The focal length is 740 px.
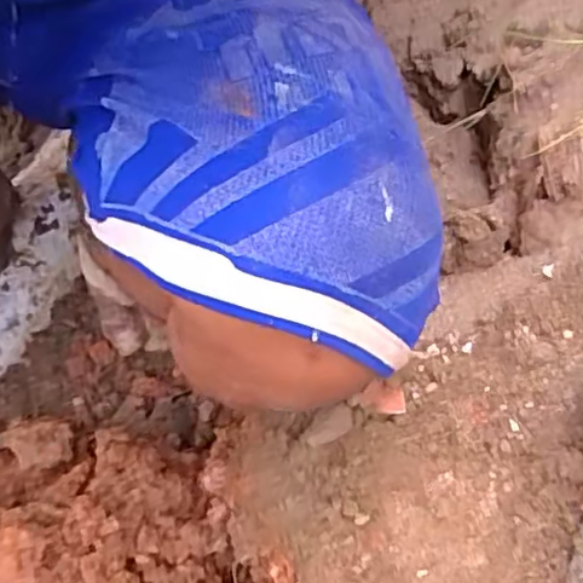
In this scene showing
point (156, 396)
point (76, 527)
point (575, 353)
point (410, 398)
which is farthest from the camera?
point (156, 396)

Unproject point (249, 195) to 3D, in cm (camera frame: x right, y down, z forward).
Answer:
(-1.3, -3.3, 24.7)

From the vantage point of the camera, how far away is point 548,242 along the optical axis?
1.216 ft

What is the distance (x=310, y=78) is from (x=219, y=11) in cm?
8.8

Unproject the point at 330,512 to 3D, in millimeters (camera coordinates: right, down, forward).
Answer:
(20, 98, 354)

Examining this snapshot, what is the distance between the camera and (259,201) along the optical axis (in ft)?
0.808

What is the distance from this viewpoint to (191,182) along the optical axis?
0.261 meters

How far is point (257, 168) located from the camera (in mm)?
251

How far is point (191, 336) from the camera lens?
0.272 m

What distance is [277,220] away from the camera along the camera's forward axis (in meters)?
0.244

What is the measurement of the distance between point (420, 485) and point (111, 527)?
19.8cm

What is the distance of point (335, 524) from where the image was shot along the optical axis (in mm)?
350

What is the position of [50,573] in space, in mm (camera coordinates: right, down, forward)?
(-130, 152, 454)

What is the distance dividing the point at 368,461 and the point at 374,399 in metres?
0.032

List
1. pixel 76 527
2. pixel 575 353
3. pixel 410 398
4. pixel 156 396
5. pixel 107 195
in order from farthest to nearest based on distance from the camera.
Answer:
pixel 156 396 → pixel 76 527 → pixel 410 398 → pixel 575 353 → pixel 107 195

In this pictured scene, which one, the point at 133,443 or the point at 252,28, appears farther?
the point at 133,443

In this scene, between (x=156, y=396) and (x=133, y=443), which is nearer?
(x=133, y=443)

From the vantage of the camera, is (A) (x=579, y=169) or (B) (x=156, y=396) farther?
(B) (x=156, y=396)

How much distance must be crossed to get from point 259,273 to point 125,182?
0.276ft

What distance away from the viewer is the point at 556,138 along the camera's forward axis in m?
0.344

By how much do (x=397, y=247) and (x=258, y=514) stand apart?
19.0 cm

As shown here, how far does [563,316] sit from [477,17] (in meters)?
0.192

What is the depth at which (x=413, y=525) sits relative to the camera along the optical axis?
1.126ft
